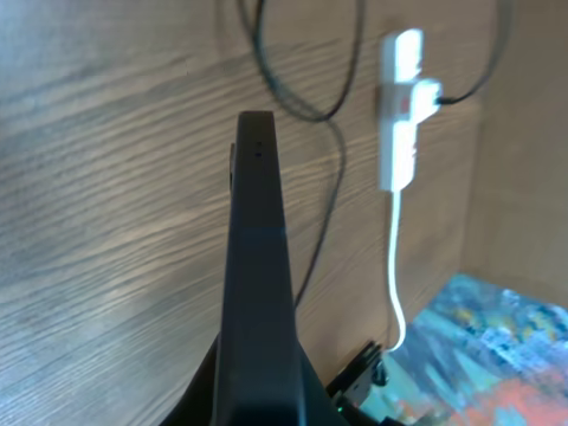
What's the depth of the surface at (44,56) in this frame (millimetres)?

About 221 mm

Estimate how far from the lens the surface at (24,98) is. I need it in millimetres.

About 218 mm

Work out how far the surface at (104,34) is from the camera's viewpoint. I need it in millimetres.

About 244 mm

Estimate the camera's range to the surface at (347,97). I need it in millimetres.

About 457 mm

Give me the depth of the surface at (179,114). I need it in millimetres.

About 298 mm

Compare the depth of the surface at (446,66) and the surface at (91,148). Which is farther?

The surface at (446,66)

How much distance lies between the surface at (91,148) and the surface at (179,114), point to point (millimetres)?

About 73 mm

